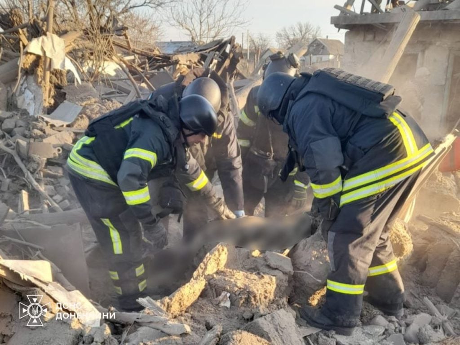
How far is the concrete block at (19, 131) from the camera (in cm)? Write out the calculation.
Endpoints: (12, 131), (26, 132)
Actual span ≈ 23.1 cm
Span in the image = sqrt((26 - 12)^2 + (132 - 131)^2) = 14 px
Focal length ≈ 380 px
Depth = focal length * actual span / span in the image = 380 * 23.1 / 14 = 627.0 cm
